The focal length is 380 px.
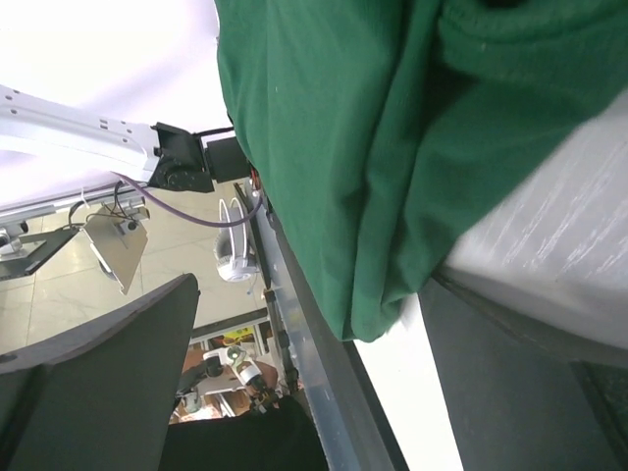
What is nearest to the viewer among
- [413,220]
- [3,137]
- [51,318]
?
[413,220]

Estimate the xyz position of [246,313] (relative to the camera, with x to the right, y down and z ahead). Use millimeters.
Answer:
(-499, 531, 2791)

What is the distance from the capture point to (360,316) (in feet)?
0.566

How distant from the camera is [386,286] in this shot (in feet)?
0.481

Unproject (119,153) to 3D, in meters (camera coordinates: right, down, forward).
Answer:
(-0.245, -0.109, 0.474)

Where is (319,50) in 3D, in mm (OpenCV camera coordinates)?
(1, -57, 114)

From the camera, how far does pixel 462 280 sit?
12.6cm

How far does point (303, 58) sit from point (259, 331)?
274.8 cm

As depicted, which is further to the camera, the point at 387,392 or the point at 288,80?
the point at 387,392

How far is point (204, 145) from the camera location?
56.3 cm

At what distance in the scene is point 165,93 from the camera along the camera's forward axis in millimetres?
787

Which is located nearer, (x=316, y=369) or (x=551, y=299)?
(x=551, y=299)

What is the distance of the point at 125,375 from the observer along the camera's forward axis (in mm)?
91

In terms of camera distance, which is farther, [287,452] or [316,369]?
[287,452]

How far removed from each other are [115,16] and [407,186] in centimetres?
76.4

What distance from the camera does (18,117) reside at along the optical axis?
405 mm

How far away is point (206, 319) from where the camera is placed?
2.764 m

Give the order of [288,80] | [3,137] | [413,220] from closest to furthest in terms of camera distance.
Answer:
[413,220], [288,80], [3,137]

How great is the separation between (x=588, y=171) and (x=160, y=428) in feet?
0.415

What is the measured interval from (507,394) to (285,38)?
13.3 centimetres

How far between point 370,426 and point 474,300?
0.255 meters

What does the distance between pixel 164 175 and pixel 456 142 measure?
1.644ft

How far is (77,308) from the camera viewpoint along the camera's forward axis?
2.805 m
